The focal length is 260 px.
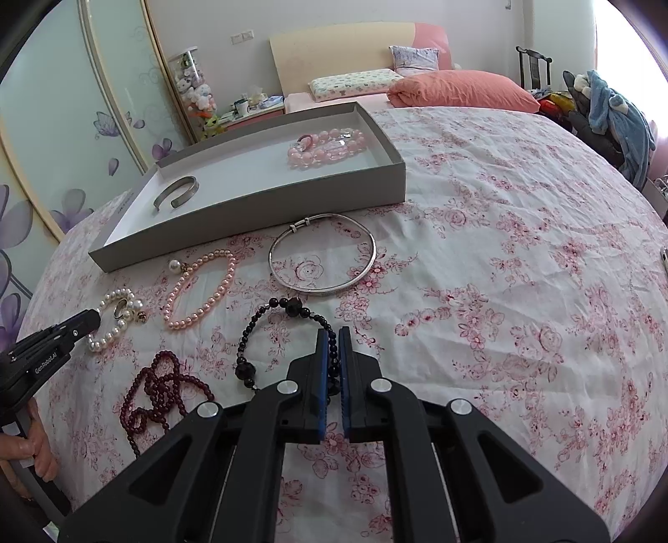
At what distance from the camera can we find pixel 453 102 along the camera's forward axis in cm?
84.6

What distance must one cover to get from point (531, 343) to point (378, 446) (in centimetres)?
9.6

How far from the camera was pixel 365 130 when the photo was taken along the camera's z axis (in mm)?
264

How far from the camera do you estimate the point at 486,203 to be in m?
0.178

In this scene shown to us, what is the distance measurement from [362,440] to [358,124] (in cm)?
32.9

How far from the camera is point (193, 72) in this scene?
1.286 m

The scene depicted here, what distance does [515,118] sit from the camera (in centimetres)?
31.7

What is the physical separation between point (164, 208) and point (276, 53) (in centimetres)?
199.4

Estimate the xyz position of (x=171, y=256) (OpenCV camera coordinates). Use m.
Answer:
(-0.148, -0.013, 0.202)

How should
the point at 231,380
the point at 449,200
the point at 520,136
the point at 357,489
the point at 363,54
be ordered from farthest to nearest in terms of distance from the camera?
the point at 363,54
the point at 520,136
the point at 449,200
the point at 231,380
the point at 357,489

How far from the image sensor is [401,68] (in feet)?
5.023

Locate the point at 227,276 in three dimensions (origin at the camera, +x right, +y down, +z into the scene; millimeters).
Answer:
(-74, 3, 169)

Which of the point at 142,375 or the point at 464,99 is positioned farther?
the point at 464,99

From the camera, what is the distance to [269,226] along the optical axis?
0.199 metres

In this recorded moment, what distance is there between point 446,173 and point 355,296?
0.506 feet

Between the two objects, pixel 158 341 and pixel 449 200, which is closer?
pixel 158 341

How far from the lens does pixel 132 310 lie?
0.166 metres

